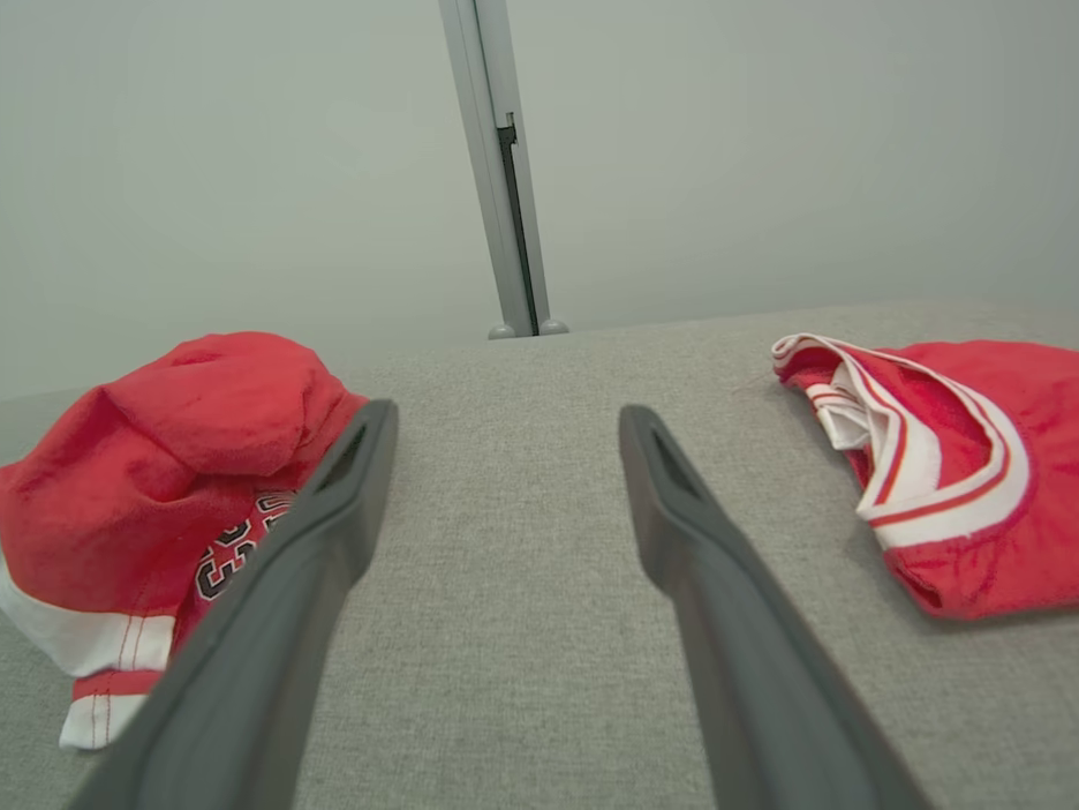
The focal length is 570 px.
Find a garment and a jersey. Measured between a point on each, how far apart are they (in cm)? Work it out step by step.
Garment: at (173, 464), depth ≈ 22.4 cm
Jersey: at (1047, 464), depth ≈ 21.8 cm
Gap across the image ≈ 34.9 cm
Depth gap = 22.4 − 21.8 = 0.6 cm
Straight-line distance = √(gap across the image² + depth gap²) = √(34.9² + 0.6²) = 34.9 cm
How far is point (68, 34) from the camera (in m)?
0.63
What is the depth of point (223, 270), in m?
0.77
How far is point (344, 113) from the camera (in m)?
0.64
